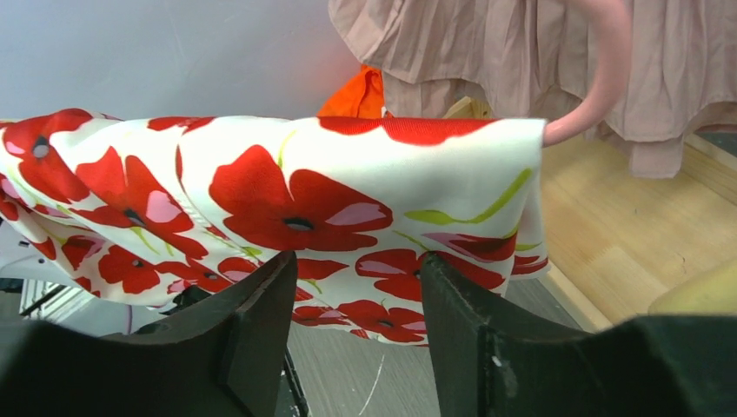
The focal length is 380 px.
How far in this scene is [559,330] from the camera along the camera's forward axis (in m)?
0.072

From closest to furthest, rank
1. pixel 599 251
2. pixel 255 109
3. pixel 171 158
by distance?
pixel 171 158, pixel 599 251, pixel 255 109

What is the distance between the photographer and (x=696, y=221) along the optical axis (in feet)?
1.420

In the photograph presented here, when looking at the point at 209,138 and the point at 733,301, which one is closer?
the point at 209,138

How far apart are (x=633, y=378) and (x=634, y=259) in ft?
1.639

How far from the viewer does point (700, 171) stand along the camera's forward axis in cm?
44.3

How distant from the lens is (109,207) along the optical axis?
0.172 m

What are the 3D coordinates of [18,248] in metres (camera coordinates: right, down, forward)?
(-0.337, 0.035, 0.363)

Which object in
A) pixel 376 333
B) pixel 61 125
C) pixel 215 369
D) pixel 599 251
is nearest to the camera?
pixel 215 369

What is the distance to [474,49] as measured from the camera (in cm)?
33.9

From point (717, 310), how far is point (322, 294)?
1.421 feet

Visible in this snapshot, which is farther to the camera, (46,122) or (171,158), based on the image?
(46,122)

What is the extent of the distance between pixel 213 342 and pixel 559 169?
0.559 meters

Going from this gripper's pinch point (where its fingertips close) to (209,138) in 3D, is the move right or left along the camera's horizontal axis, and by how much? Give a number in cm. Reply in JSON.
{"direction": "left", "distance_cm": 4.9}

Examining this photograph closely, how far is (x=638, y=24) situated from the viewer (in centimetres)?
25.7

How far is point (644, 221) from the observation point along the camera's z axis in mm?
455

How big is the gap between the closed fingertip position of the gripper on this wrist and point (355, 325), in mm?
76

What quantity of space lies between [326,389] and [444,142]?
0.500m

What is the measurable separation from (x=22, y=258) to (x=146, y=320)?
1.308 ft

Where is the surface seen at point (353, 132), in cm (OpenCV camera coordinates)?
(-0.3, -2.3, 10.8)

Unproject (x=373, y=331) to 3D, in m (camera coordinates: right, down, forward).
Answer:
(0.005, 0.068, 0.216)

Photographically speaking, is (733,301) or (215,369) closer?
(215,369)

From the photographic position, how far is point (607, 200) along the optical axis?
483mm

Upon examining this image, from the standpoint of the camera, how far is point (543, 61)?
12.59 inches

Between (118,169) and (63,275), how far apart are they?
35.3cm

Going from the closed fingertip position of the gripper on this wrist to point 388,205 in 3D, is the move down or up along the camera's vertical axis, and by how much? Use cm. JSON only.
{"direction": "up", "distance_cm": 2.0}

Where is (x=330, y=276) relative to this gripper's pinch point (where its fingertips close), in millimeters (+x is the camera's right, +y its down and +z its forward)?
(-11, 10, 15)
